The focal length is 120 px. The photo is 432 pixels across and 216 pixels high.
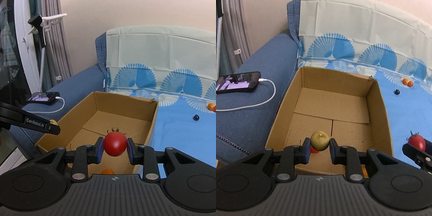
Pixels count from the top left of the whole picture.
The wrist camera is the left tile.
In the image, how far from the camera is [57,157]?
0.259 feet

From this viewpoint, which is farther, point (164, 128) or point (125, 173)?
point (164, 128)

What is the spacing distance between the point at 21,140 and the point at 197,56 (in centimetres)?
90.6

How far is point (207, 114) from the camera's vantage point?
484mm

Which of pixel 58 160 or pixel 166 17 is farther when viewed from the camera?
pixel 166 17

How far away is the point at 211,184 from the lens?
36 mm

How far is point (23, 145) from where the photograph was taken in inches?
12.50

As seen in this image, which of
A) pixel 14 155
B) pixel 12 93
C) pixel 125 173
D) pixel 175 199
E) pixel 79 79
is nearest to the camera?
pixel 175 199

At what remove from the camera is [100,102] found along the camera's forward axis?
560mm

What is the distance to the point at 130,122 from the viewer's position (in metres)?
0.501

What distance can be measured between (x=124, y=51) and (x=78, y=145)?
594mm

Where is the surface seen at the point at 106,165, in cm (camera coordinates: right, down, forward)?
(-0.7, 17.3, 34.8)

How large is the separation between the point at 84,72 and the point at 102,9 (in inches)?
21.41

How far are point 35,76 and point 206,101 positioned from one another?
1.382 meters

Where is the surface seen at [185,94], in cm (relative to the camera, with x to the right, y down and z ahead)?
(46.0, -8.6, 64.4)

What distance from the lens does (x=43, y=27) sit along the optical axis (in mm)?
651

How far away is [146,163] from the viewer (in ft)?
0.228

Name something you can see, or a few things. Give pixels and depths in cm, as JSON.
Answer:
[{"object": "white stand", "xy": [42, 62], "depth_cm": 75.9}, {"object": "red tomato", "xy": [115, 144], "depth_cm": 12.3}]
